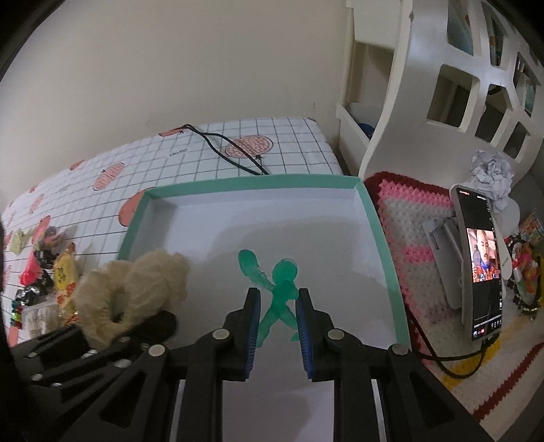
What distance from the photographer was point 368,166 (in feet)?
0.672

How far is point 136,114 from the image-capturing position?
1.183 feet

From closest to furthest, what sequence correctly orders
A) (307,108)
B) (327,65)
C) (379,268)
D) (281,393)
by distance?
(281,393), (379,268), (327,65), (307,108)

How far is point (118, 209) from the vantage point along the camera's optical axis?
0.769 ft

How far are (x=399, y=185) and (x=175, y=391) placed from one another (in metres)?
0.269

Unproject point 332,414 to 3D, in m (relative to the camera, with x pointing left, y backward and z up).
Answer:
(-0.043, -0.097, -0.134)

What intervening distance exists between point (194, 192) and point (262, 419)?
213 millimetres

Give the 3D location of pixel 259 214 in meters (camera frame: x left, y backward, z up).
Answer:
(0.012, -0.206, 0.007)

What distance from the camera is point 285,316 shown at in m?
0.127

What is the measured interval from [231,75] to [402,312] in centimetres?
45.4

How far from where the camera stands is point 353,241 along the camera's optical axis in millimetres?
180

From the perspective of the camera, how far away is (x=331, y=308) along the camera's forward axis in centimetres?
14.8

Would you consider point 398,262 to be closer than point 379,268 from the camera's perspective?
No

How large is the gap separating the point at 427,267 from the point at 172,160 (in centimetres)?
36.8

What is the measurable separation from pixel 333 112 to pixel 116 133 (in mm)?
515

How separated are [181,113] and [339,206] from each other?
38.5 centimetres

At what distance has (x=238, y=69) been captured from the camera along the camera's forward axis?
0.337 metres

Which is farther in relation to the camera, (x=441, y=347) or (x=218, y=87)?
(x=218, y=87)

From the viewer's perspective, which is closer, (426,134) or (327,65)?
(426,134)

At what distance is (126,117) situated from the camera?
1.175 ft

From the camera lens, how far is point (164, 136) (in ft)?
1.141

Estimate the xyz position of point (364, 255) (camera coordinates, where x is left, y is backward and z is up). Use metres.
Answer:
(-0.080, -0.170, -0.028)

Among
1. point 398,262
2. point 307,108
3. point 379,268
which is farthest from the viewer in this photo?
point 307,108
